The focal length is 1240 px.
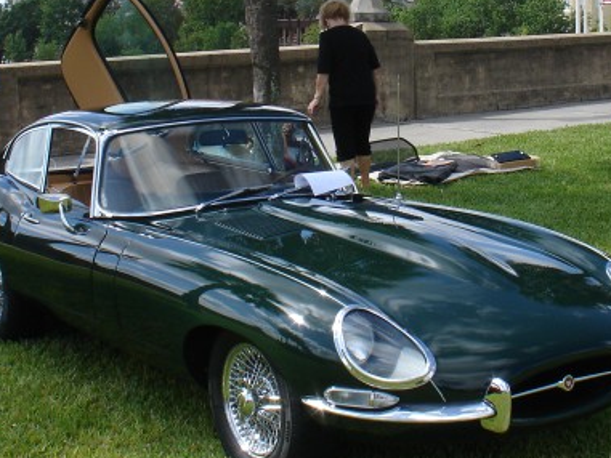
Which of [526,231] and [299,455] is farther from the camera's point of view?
[526,231]

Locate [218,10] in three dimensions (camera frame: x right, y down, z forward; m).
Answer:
(-5.48, -13.82, 77.51)

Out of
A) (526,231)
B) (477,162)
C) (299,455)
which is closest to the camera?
(299,455)

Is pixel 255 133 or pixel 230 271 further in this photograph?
pixel 255 133

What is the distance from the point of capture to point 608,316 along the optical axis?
15.0 feet

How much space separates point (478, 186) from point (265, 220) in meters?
5.80

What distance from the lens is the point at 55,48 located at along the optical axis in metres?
9.98

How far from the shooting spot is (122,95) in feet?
26.9

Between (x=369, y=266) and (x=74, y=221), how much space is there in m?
1.54

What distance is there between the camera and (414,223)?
5.33 meters

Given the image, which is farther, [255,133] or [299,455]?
[255,133]

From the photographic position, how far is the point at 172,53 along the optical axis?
8.24m

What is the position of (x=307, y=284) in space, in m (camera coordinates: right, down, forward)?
(0.01, 0.20, 4.48)

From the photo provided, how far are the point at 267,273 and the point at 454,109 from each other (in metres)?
13.8

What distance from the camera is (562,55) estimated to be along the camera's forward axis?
1970 centimetres

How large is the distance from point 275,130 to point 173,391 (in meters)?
1.30

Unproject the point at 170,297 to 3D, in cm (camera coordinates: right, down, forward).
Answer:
(-52, 26, 483)

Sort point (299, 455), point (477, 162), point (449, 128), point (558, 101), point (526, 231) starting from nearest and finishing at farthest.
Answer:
point (299, 455) → point (526, 231) → point (477, 162) → point (449, 128) → point (558, 101)

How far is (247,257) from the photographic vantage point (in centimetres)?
476

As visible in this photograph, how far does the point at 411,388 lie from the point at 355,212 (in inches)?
57.2

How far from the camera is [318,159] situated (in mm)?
5964

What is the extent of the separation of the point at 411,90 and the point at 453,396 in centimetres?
1370

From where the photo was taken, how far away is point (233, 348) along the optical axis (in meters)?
4.65
